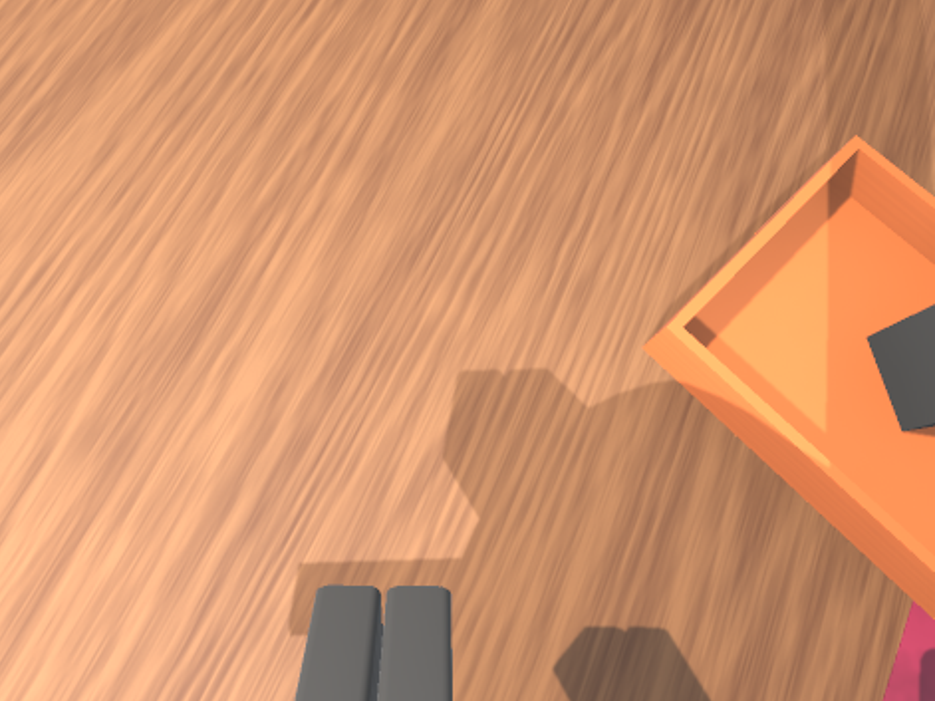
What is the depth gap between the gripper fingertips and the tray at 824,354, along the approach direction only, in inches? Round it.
5in.
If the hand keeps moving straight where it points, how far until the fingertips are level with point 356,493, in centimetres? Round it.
9cm.
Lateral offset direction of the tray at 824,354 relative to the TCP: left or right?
Right.
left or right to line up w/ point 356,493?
Left.
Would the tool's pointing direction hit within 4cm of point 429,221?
Yes.
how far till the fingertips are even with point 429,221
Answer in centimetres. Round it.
16cm.
